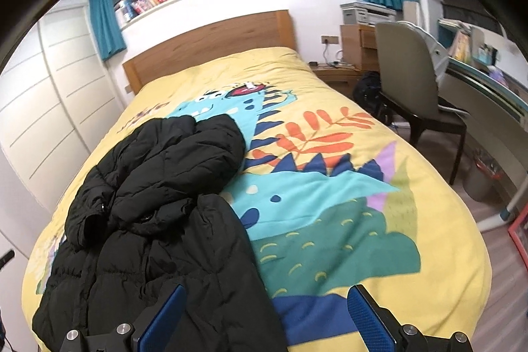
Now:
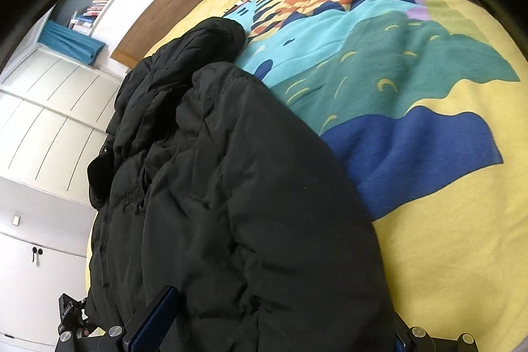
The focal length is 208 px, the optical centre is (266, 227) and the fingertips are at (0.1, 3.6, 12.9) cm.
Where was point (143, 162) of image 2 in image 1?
[145, 253]
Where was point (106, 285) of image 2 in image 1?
[81, 325]
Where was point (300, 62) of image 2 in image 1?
[276, 226]
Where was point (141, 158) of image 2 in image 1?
[143, 247]
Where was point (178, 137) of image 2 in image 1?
[179, 251]
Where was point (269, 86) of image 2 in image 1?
[250, 238]
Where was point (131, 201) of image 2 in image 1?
[129, 279]
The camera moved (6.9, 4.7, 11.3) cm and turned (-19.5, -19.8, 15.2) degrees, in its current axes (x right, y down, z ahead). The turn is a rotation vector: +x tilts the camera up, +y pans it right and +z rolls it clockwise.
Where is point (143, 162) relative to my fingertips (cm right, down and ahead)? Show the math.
Match in image 1: (145, 253)
Lens distortion: too large to triangulate
Estimated depth ≈ 20.7 cm
Right of the camera ≈ -14.7 cm
Down from the camera ≈ -7.8 cm
From the fingertips = (right, down, depth) − fingertips = (-14.7, -7.8, 20.7) − (0.1, 3.6, 12.9) = (-14.8, -11.4, 7.8) cm
Between the fingers? no
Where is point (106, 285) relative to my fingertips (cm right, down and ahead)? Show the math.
Match in image 1: (81, 325)
Lens distortion: too large to triangulate
Estimated depth ≈ 23.3 cm
Right of the camera ≈ -24.0 cm
Down from the camera ≈ 8.6 cm
From the fingertips = (right, down, depth) − fingertips = (-24.0, 8.6, 23.3) − (0.1, 3.6, 12.9) = (-24.1, 5.0, 10.4) cm
Between the fingers? no
